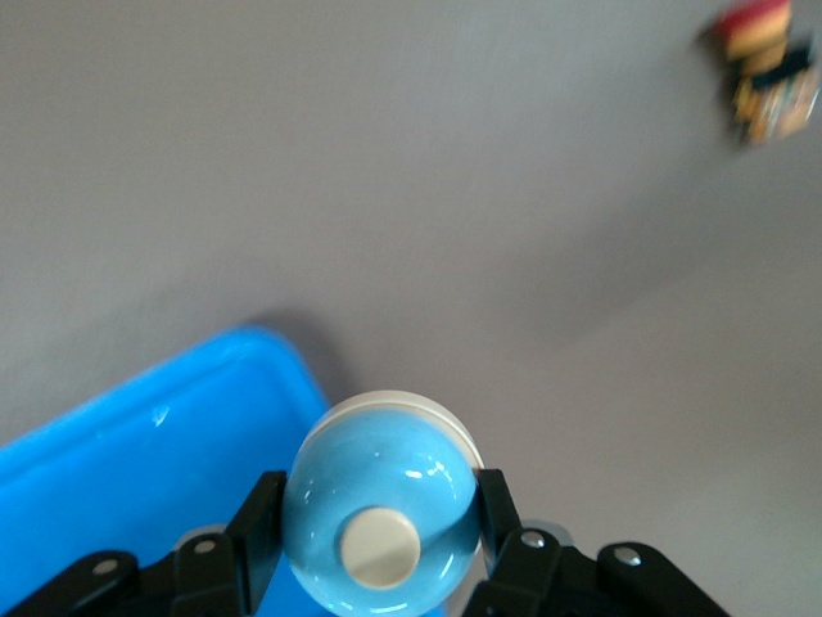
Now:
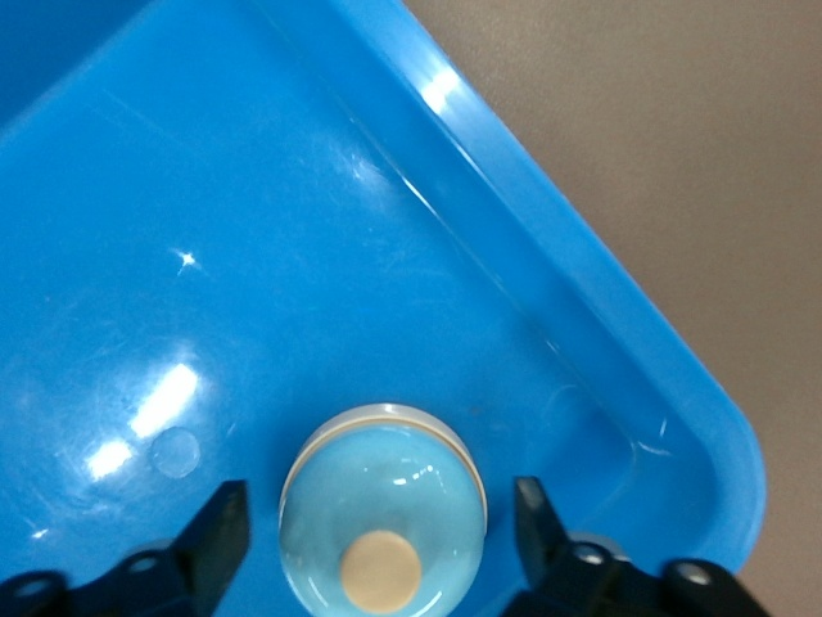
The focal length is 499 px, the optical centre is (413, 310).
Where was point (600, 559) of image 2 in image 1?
on the gripper
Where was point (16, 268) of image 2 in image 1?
[141, 464]
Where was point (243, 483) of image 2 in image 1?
on the gripper
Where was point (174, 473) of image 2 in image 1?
hidden
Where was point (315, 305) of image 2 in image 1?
hidden
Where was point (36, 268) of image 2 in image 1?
[151, 465]
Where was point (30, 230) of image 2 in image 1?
[151, 449]
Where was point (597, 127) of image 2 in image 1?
hidden
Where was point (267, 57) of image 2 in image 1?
[277, 397]
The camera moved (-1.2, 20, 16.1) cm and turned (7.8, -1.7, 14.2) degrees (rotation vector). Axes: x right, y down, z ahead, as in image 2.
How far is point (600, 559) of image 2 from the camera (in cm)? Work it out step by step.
Same point in image 1: it moves with the camera, so can't triangulate
Depth by eye: about 10.4 cm
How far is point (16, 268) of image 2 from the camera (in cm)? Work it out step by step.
Same point in image 1: (141, 464)
Lens distortion: small
Without the rotation = (141, 464) rotated by (-7.8, 1.7, -14.2) degrees = (200, 603)
Shift in y = 603 - 268 = 335 px
Pixels from centre = 603 - 310 = 293 px
Depth = (focal length * move down - pixels from centre * move ahead) / shift = (499 * 20 - 293 * 16.1) / 335 = (9980 - 4717.3) / 335 = 5262.7 / 335 = 15.7 cm
